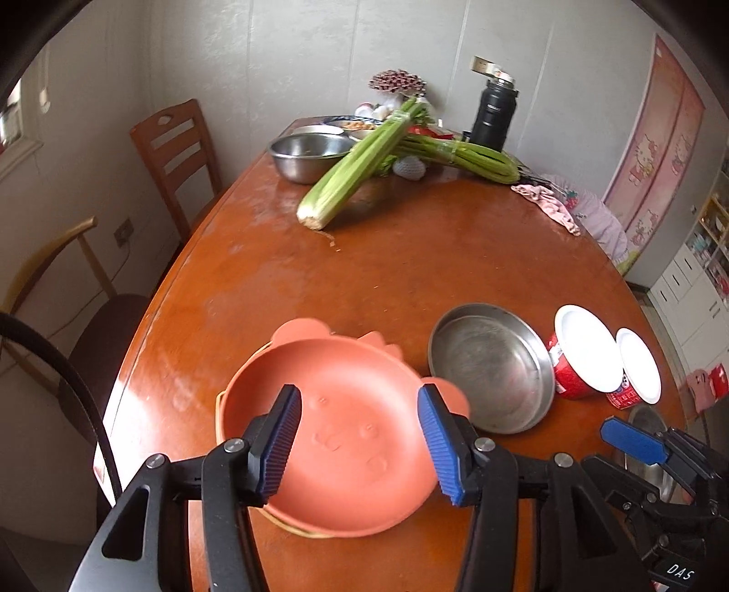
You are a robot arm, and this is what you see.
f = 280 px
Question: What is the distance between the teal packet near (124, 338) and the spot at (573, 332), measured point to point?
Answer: Not in view.

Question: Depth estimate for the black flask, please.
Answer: Approximately 20 inches.

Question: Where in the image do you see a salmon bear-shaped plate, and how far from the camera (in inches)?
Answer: (346, 428), 7 inches

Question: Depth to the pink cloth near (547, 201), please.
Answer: Approximately 20 inches.

